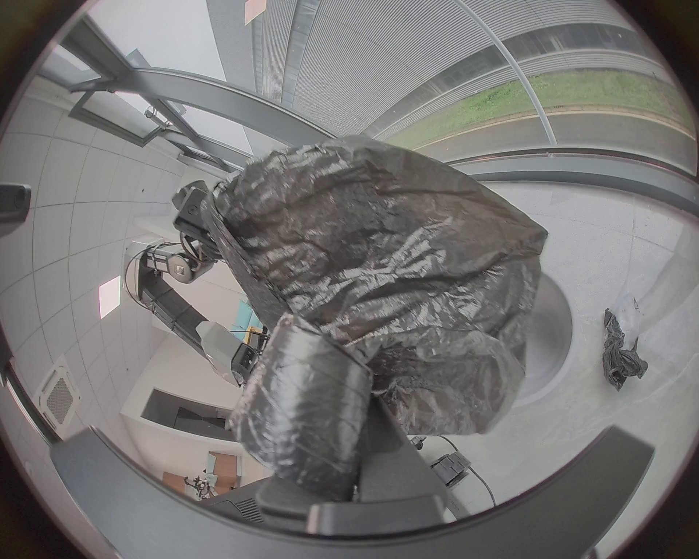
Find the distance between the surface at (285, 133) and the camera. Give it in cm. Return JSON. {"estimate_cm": 81.5}
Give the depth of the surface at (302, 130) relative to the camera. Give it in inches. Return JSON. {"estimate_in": 32.8}
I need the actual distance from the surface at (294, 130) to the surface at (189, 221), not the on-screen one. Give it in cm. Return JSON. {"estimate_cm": 99.5}
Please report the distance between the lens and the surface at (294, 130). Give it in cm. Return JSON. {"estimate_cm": 82.0}
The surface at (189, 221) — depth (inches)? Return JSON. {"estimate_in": 6.3}
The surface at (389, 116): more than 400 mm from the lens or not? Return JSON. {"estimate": true}
